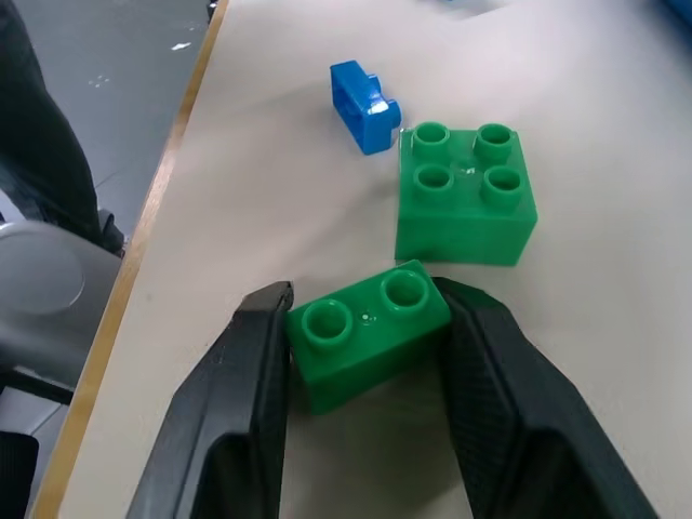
### Depth comparison between the surface at (x=548, y=366) and the surface at (x=599, y=340): which is farther?
The surface at (x=599, y=340).

